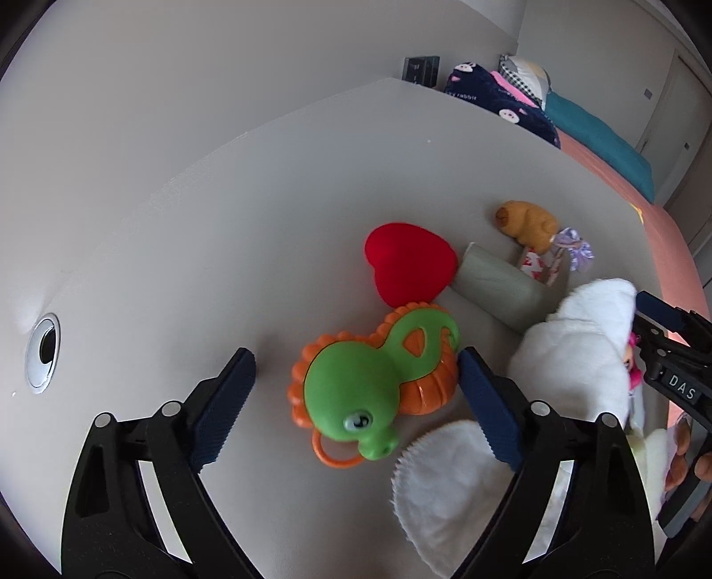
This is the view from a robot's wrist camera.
Is there a green toy in this image? Answer yes or no.
Yes

